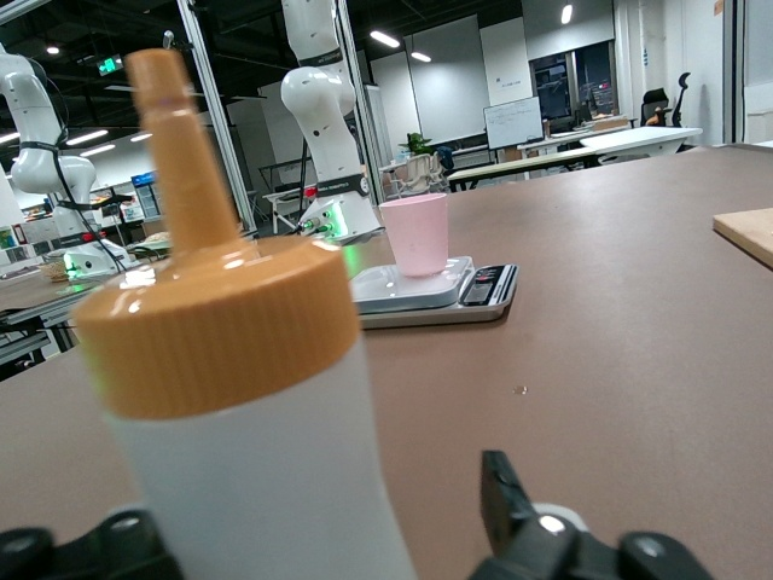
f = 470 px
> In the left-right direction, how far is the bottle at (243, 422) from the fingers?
0.014 m to the left
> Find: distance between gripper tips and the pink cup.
0.363 m
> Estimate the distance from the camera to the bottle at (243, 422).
0.075 m
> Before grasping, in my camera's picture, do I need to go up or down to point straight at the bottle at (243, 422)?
Up
